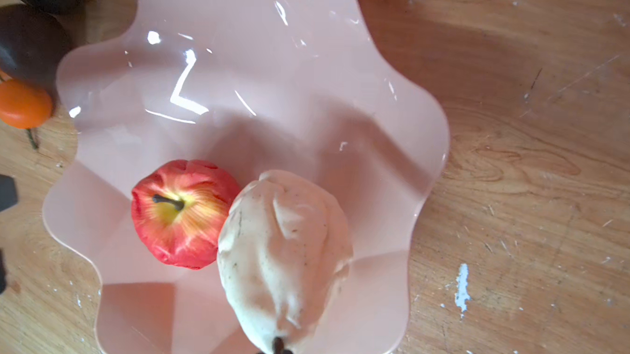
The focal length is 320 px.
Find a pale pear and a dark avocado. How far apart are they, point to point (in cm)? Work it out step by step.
Pale pear: pixel (284, 251), depth ≈ 12.4 cm
Dark avocado: pixel (22, 41), depth ≈ 25.1 cm
Gap in the image plane ≈ 24.3 cm
Depth gap = 25.1 - 12.4 = 12.7 cm
Distance = √(gap in the image plane² + depth gap²) = √(24.3² + 12.7²) = 27.4 cm
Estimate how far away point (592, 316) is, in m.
0.181
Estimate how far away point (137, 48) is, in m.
0.218
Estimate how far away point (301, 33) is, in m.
0.185
